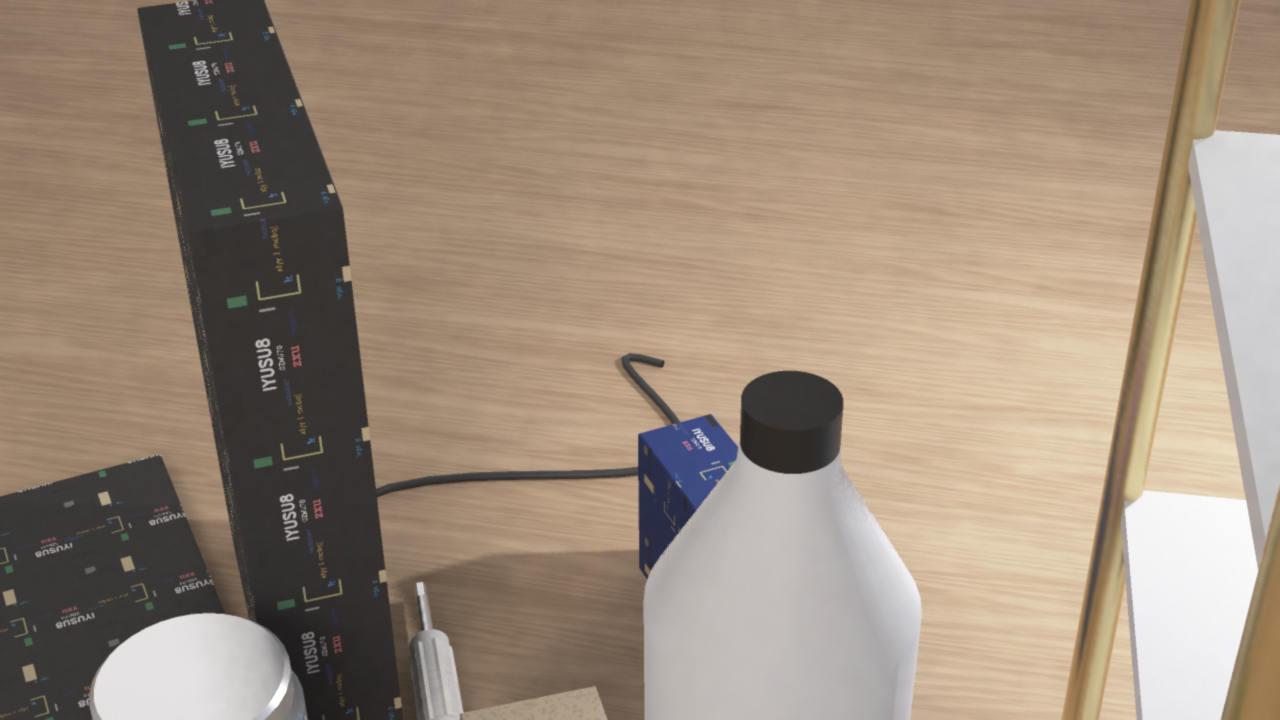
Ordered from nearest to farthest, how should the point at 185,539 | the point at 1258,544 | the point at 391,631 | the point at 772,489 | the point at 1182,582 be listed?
1. the point at 1258,544
2. the point at 772,489
3. the point at 1182,582
4. the point at 391,631
5. the point at 185,539

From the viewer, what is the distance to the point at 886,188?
1.259 metres

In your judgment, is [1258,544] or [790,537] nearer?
[1258,544]

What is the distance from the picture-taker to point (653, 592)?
560 mm

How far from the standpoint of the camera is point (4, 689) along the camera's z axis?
2.771 feet

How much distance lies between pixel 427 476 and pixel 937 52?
26.07 inches

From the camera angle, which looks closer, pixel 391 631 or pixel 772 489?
pixel 772 489

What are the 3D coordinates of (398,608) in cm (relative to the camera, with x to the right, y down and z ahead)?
(-12.3, 12.6, 90.3)

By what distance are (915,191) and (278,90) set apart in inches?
25.39

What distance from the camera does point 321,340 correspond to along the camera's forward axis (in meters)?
0.657

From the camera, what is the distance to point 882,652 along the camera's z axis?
0.537 meters

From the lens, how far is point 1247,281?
53.6cm

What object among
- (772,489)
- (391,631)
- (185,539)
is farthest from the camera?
(185,539)

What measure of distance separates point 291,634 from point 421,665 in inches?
4.87

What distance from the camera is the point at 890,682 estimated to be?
1.780ft

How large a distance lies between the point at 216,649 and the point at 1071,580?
454 mm

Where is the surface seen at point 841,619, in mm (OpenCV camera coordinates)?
(60, 77, 529)

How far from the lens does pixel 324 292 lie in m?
0.646

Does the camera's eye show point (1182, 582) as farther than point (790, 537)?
Yes

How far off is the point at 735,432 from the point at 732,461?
167 millimetres

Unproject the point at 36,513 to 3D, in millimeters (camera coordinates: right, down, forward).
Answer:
(-323, 82, 952)

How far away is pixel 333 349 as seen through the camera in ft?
2.168

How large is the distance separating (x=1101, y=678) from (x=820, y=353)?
370mm
